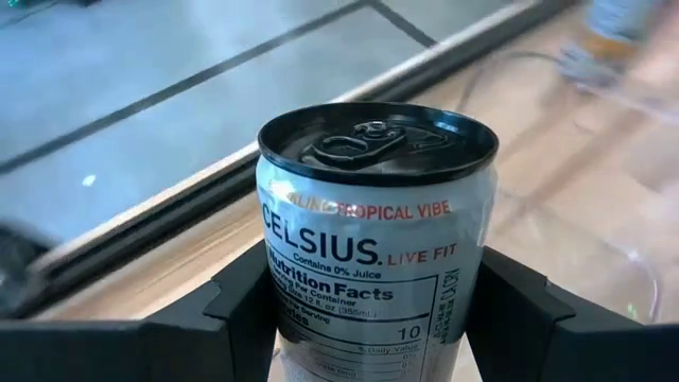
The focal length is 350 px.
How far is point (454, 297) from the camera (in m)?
0.072
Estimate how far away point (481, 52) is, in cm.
34.5
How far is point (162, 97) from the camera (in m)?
1.579
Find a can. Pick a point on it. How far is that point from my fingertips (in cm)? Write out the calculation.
Where the fingertips would meet: pixel (373, 254), depth ~ 11.0 cm
Can: pixel (378, 179), depth ~ 5.8 cm
Ahead = object depth - fingertip depth = 5.8 - 11.0 = -5.2 cm
Right of the fingertips ~ -0.4 cm
Down from the fingertips ~ -2.1 cm
Total distance = sqrt(ahead**2 + right**2 + down**2) = sqrt((-5.2)**2 + (-0.4)**2 + (-2.1)**2) = 5.6 cm
